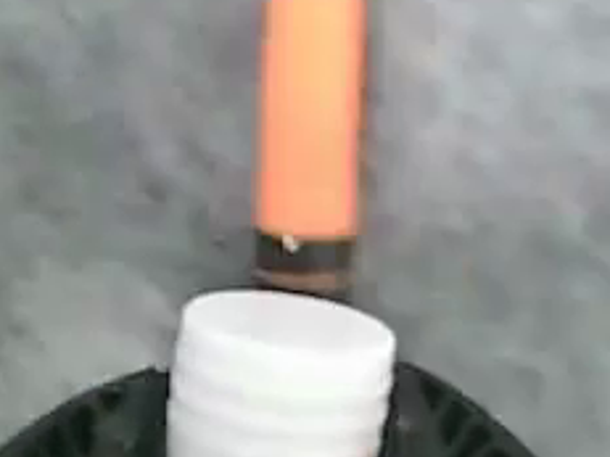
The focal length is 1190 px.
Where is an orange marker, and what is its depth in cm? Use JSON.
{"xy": [312, 14], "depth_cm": 12.3}
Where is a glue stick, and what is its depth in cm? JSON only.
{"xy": [278, 373], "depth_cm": 11.1}
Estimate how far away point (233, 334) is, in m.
0.113
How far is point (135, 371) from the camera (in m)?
0.137
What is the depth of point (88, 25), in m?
0.130
